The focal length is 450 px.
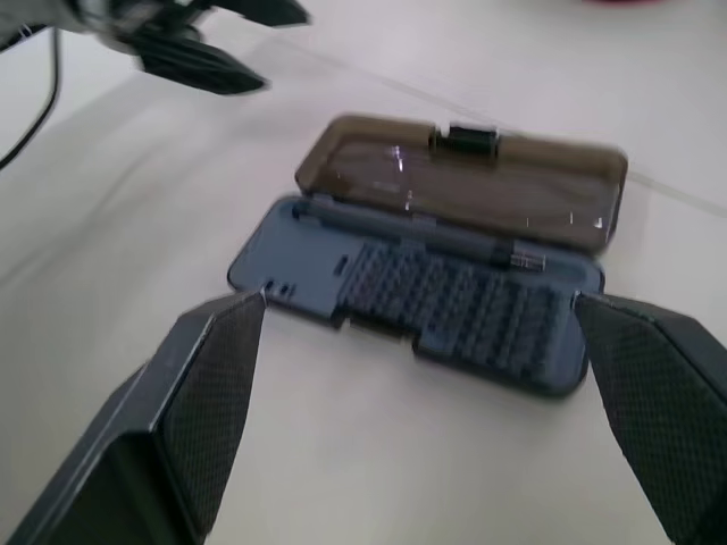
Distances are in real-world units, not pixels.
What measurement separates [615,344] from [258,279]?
21.5cm

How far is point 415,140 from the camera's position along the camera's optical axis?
331 millimetres

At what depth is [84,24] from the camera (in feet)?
0.921

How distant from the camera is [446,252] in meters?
0.257

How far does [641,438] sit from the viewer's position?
0.250ft

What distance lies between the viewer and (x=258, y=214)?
0.326 m

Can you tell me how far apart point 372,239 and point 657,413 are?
20.8cm

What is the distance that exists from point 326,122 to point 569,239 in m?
0.216

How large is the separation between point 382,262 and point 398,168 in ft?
0.297

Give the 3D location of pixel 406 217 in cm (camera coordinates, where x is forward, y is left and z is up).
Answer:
(28.6, -3.1, 3.5)

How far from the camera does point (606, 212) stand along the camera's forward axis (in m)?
0.262

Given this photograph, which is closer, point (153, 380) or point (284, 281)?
point (153, 380)

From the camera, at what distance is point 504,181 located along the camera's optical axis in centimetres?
29.1

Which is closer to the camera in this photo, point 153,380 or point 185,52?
point 153,380

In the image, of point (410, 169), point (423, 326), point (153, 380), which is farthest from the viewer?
point (410, 169)

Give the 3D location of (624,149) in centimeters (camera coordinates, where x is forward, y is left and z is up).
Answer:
(29.4, -17.6, 8.2)

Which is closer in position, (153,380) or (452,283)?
(153,380)

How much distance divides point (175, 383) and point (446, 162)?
0.920 feet

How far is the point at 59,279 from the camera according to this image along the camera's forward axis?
12.82 inches

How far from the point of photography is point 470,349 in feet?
0.724

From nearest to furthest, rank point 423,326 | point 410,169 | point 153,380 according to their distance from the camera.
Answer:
point 153,380
point 423,326
point 410,169

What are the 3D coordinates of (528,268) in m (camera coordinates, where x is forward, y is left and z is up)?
(0.240, -0.092, 0.002)
